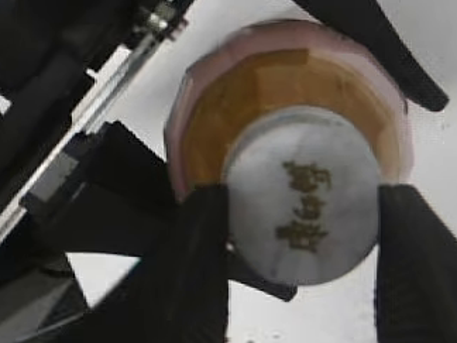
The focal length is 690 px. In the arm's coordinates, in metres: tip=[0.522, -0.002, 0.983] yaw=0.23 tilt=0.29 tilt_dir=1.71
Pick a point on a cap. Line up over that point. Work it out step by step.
Cap: pixel (303, 195)
Going straight down, the gripper lands at: (305, 240)
Gap right in the image ≈ 0.000 m
Gap up in the image ≈ 0.009 m
Image right, in the arm's axes = (cos(yaw), sin(yaw)) = (cos(0.23), sin(0.23)) = (0.974, 0.228)
Image up, in the arm's axes = (-sin(yaw), cos(yaw)) = (-0.228, 0.974)
Move = gap right * image right + gap up * image up = 0.000 * (0.974, 0.228) + 0.009 * (-0.228, 0.974) = (-0.002, 0.009) m
Goal = tip + move = (0.522, -0.002) + (-0.002, 0.009) = (0.520, 0.007) m
Length of the move = sqrt((-0.002)^2 + 0.009^2) = 0.009 m
Lined up before moving (within 0.02 m)? 0.009 < 0.02, so yes
